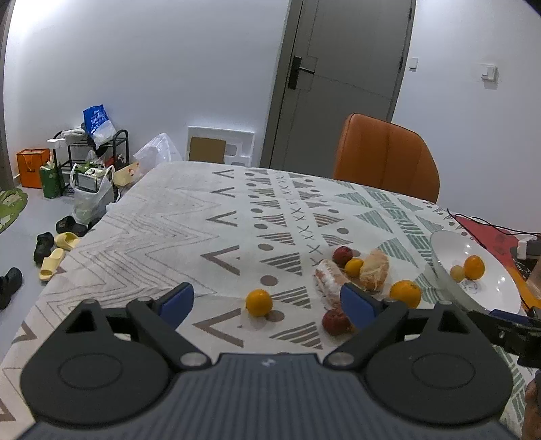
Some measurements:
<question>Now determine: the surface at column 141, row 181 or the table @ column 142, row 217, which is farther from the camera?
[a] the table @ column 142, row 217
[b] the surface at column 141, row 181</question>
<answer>[b]</answer>
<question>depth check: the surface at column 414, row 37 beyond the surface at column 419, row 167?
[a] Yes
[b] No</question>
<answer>[a]</answer>
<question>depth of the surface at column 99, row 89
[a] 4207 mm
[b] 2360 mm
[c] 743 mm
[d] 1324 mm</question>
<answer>[d]</answer>
